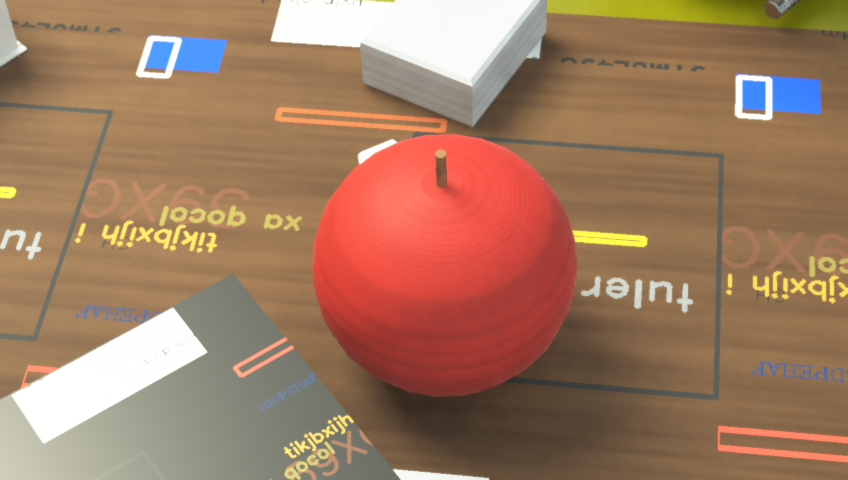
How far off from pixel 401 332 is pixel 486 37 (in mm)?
121

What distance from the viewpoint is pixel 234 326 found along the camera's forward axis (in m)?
0.400

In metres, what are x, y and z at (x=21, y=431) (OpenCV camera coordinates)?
(-0.091, 0.043, 0.383)

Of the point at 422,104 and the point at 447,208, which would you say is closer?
the point at 447,208

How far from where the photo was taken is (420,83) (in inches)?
18.60

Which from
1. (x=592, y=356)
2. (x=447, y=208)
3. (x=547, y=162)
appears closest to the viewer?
(x=447, y=208)

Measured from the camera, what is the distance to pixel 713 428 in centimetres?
40.9

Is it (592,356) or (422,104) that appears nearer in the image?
(592,356)

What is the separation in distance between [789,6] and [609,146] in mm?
72

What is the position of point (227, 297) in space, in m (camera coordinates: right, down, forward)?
(-0.047, 0.014, 0.405)

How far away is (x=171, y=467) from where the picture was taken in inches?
14.78

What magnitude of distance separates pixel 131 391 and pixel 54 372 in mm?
19

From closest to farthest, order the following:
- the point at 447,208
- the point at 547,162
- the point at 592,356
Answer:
the point at 447,208
the point at 592,356
the point at 547,162

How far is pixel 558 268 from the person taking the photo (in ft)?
1.276

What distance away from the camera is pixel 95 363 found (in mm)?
394

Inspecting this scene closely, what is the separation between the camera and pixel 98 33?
19.86 inches

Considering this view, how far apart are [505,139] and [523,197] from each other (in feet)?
0.284

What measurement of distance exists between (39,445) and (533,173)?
12.9cm

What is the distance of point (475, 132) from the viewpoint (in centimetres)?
47.4

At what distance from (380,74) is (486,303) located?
0.396 feet

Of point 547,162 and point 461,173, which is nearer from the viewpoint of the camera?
point 461,173

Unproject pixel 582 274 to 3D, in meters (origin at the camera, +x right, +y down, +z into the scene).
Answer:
(0.041, 0.009, 0.441)

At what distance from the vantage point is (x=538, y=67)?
49.0 centimetres
